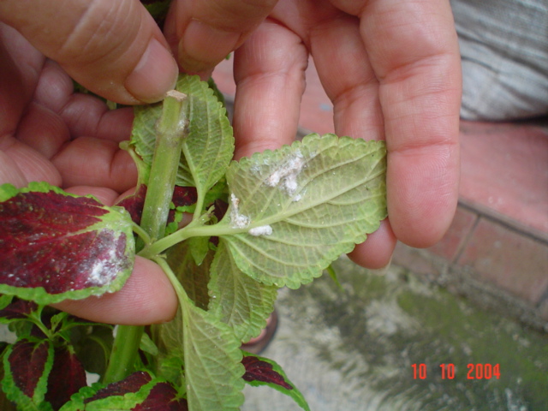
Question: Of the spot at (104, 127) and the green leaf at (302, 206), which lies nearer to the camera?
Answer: It's the green leaf at (302, 206).

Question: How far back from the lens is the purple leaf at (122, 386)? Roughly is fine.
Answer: It's 222 mm away.

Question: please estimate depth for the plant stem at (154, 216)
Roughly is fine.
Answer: Roughly 240 mm from the viewpoint.

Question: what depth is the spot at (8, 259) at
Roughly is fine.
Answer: I'd estimate 204 mm.

